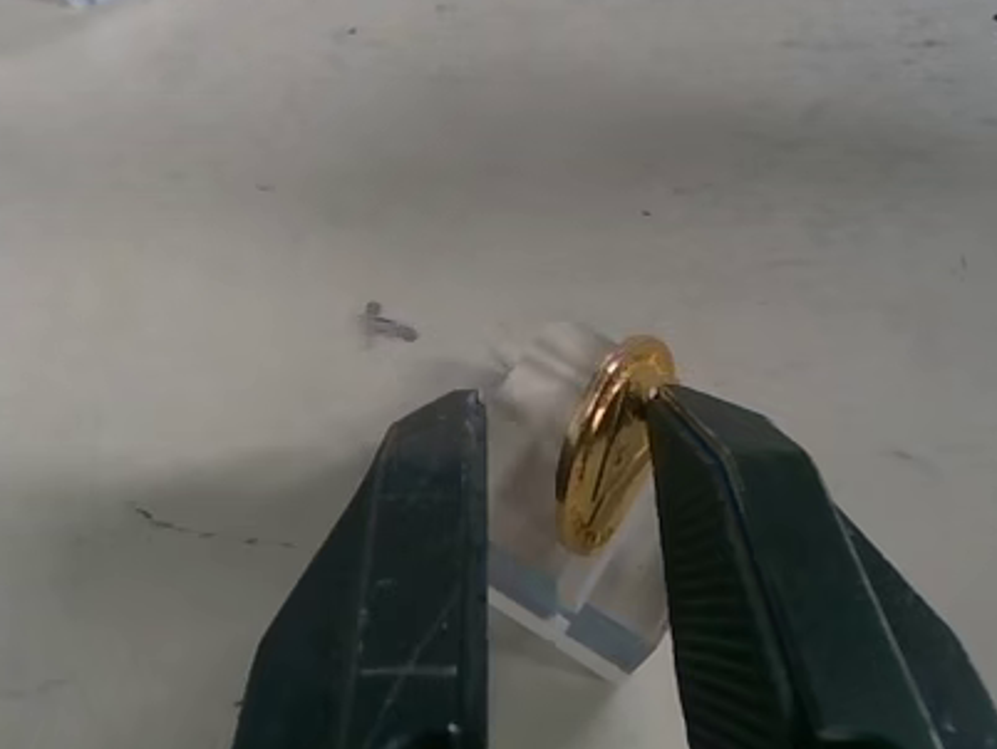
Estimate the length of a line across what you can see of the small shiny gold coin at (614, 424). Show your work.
True size ≈ 2.4 cm
Endpoints: (572, 552), (644, 335)
Size in the image = sqrt((644 - 572)^2 + (552 - 335)^2) = 229 px
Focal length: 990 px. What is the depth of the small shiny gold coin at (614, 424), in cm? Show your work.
Depth = focal length * true size / size in the image = 990 * 2.4 / 229 = 10.4 cm
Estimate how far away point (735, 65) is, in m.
0.169
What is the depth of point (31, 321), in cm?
13.1
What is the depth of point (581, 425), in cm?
9.7
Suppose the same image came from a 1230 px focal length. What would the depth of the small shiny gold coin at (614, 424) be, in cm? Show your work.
Depth = focal length * true size / size in the image = 1230 * 2.4 / 229 = 12.9 cm
